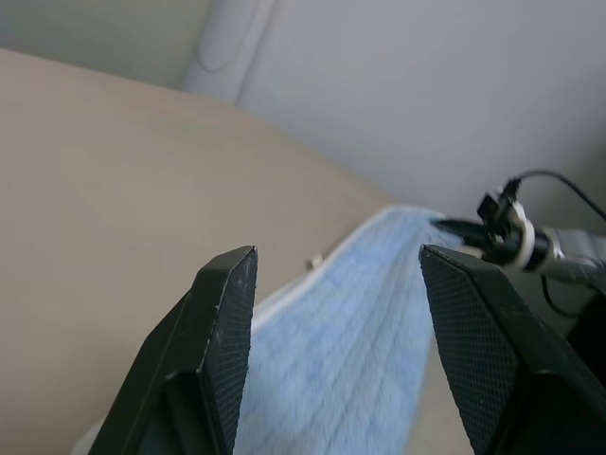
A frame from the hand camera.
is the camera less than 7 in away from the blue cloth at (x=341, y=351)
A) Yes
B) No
B) No

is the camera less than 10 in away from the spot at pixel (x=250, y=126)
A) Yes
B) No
B) No

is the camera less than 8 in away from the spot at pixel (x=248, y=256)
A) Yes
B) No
A) Yes

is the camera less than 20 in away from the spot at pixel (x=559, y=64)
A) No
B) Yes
A) No

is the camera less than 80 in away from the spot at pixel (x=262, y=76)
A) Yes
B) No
A) Yes

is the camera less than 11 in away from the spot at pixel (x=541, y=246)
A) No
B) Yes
A) No

